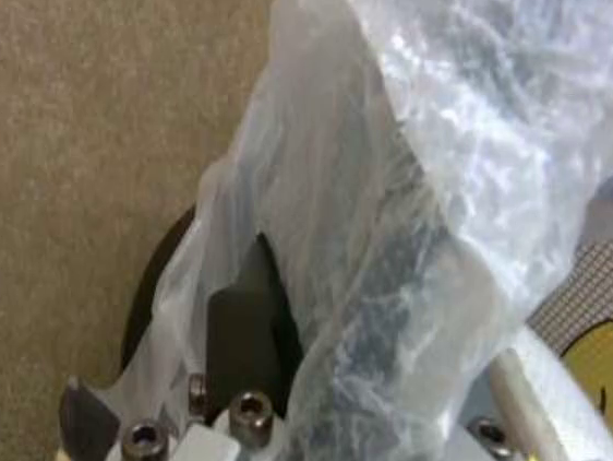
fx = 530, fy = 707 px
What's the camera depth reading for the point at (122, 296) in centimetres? 34.7 centimeters
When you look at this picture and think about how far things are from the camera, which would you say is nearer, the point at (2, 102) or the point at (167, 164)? The point at (2, 102)
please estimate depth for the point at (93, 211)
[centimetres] 34.8 centimeters
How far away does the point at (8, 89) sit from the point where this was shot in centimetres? 33.5 centimeters
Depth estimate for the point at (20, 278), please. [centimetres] 31.6 centimeters
